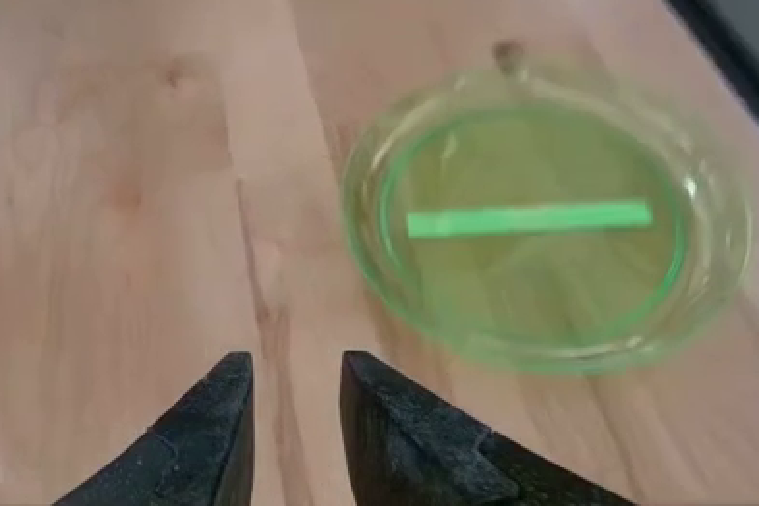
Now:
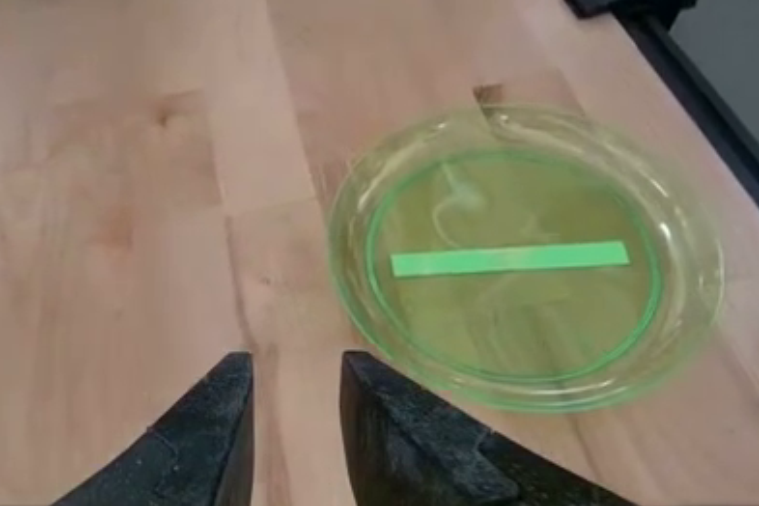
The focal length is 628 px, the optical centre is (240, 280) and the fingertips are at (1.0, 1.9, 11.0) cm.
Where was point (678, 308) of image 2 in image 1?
[703, 268]
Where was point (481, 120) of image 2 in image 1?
[500, 78]
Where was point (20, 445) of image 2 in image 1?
[31, 412]
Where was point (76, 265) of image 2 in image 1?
[85, 227]
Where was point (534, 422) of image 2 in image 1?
[551, 383]
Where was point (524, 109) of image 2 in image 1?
[545, 66]
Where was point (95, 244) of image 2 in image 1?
[104, 206]
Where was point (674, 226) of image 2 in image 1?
[700, 186]
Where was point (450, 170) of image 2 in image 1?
[467, 129]
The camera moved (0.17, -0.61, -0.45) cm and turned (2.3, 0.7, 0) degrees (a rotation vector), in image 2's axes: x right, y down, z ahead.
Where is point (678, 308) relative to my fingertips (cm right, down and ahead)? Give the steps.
Same point in image 1: (703, 268)
Lens distortion: small
With the camera's turn undone = (703, 268) rotated by (-2.3, -0.7, 0) degrees = (691, 293)
Shift in y = 293 - 308 = -15 px
Pixels from centre = 293 - 280 = 13 px
Depth = (focal length * move down - pixels from centre * move ahead) / shift = (628 * (-0.61) - 13 * (-0.45)) / (-15) = (-383.08 - (-5.85)) / (-15) = -377.23 / (-15) = 25.1 cm
Right of the camera ≈ 17.8 cm
Down from the camera ≈ 1.1 cm
From the fingertips = (right, down, depth) - fingertips = (17.8, 1.1, 25.1) - (1.0, 1.9, 11.0) = (16.8, -0.8, 14.1) cm
Would the fingertips close on that exact spot? no
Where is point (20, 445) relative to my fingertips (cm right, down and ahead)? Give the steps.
Same point in image 1: (31, 412)
Lens distortion: small
With the camera's turn undone = (31, 412) rotated by (-2.3, -0.7, 0) degrees = (20, 439)
Shift in y = 439 - 445 = -6 px, too small to triangulate
Depth by eye ≈ 26.2 cm
Right of the camera = (x - centre x) * depth / focal length = (20 - 240) * 26.2 / 628 = -9.2 cm
Down from the camera = (y - centre y) * depth / focal length = (445 - 280) * 26.2 / 628 = 6.9 cm
From the fingertips = (right, down, depth) - fingertips = (-9.2, 6.9, 26.2) - (1.0, 1.9, 11.0) = (-10.2, 5.0, 15.2) cm
Would the fingertips close on that exact spot? no
